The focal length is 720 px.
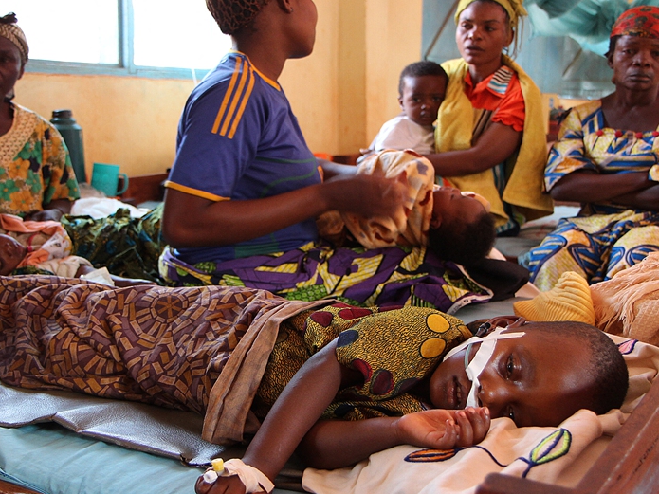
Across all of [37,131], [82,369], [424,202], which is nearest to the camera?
[82,369]

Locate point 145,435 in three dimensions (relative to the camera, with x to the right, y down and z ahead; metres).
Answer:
(-0.33, 0.34, 1.30)

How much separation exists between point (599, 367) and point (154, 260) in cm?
170

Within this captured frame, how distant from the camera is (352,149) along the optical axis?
550 centimetres

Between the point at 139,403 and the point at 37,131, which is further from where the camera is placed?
the point at 37,131

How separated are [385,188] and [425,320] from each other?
503 millimetres

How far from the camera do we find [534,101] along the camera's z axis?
2.93 m

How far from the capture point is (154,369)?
1.43m

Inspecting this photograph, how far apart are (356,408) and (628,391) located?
0.46 meters

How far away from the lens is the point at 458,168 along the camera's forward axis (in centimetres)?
285

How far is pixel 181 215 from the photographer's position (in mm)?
1666

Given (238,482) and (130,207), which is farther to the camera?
(130,207)

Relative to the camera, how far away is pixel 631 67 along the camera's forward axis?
8.55 feet

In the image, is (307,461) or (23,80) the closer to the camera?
(307,461)

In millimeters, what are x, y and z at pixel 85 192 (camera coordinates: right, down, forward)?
(-1129, -254, 3329)

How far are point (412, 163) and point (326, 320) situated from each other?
802 mm

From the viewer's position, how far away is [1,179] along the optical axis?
2.54 meters

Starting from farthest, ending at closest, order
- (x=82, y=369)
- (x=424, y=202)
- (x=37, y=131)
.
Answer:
1. (x=37, y=131)
2. (x=424, y=202)
3. (x=82, y=369)

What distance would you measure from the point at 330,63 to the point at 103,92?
2.08 metres

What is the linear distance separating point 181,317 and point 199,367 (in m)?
0.17

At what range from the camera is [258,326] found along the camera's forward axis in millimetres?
1355

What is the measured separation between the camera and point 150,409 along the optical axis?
1.45m

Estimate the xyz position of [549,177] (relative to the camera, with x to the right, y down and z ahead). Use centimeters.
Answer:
(84, -26, 276)
